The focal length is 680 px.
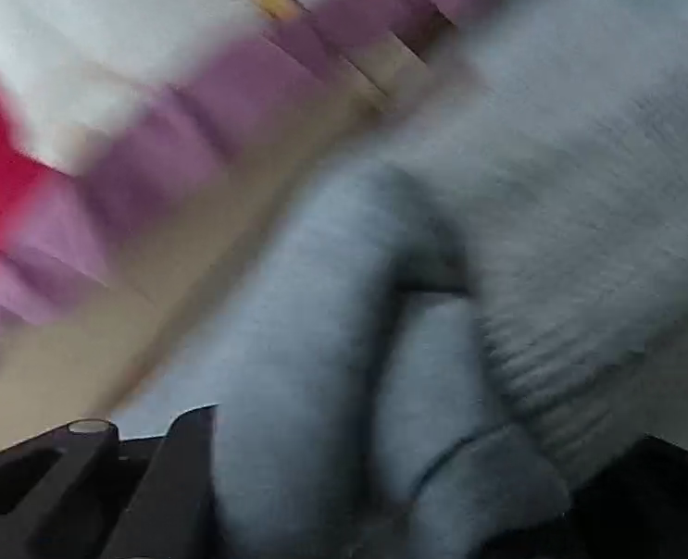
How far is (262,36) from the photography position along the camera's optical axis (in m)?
0.30

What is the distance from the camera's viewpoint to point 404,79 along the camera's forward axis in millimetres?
398

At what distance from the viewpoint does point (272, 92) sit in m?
0.30

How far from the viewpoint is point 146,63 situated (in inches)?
10.80

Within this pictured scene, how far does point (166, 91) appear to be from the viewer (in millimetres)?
278

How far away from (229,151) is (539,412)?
0.794 feet

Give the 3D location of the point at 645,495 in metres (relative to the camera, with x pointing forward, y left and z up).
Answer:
(0.072, -0.035, -0.026)

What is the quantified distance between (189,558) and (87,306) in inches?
14.62

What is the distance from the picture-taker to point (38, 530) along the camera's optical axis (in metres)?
0.07

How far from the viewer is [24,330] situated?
15.71 inches

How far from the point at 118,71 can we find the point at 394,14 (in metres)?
0.17

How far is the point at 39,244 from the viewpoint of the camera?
0.29 m

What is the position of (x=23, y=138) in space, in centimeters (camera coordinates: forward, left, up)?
(27.2, 13.9, 5.9)

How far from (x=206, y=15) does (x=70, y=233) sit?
0.11 metres

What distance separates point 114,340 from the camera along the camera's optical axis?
16.46 inches

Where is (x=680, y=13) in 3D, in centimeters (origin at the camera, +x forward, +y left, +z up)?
(24.4, -13.9, 10.6)

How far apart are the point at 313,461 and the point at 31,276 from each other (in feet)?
0.87
